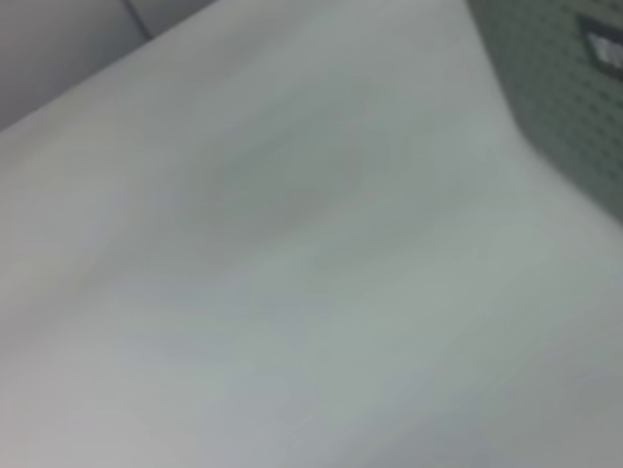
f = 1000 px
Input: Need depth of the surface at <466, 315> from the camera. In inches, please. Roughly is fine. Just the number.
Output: 16
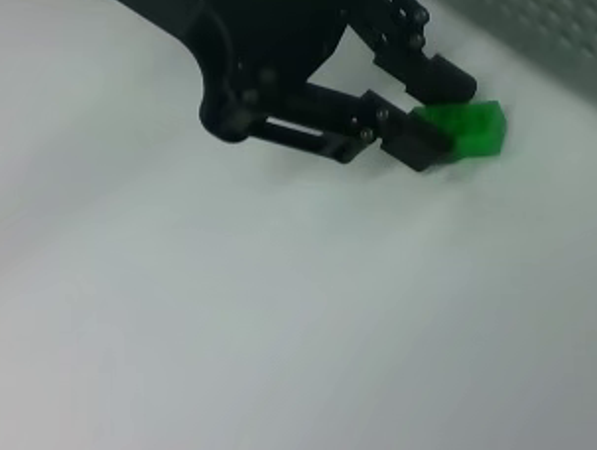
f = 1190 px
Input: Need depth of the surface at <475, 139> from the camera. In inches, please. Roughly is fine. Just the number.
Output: 15
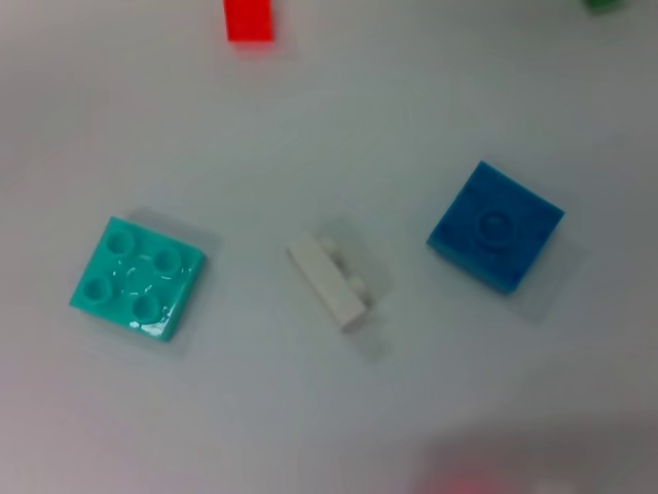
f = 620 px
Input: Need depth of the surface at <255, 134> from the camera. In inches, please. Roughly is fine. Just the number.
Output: 8
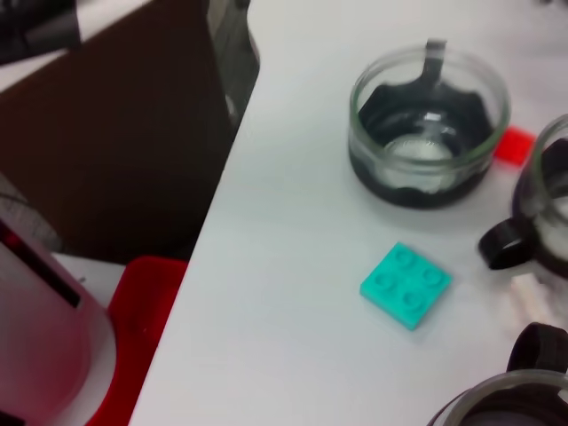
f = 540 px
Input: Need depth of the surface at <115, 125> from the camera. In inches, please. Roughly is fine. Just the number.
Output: 33
